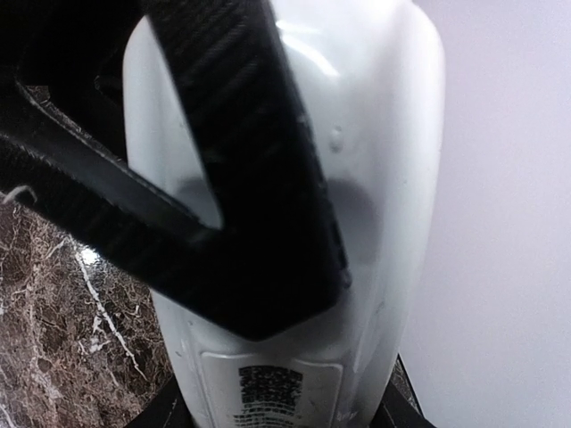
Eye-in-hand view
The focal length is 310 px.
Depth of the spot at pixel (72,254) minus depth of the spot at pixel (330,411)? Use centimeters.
25.9 cm

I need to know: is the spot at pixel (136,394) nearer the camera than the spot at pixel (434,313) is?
yes

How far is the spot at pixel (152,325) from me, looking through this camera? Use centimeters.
33.7 cm

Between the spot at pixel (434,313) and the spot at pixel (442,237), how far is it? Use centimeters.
15.2 cm

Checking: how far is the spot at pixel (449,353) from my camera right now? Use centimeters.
49.8 cm

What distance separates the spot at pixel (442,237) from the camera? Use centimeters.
51.5 cm

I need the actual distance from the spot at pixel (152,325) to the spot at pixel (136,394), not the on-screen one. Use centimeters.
9.0 cm

